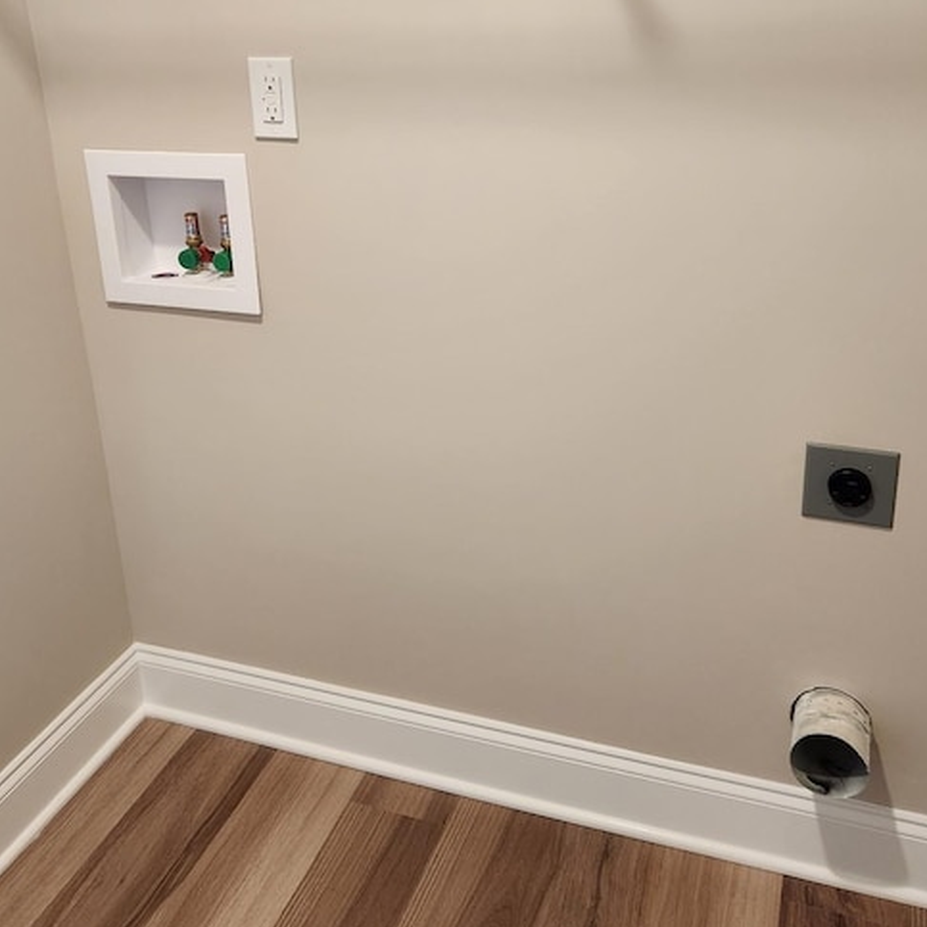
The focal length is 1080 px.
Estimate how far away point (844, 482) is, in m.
1.434
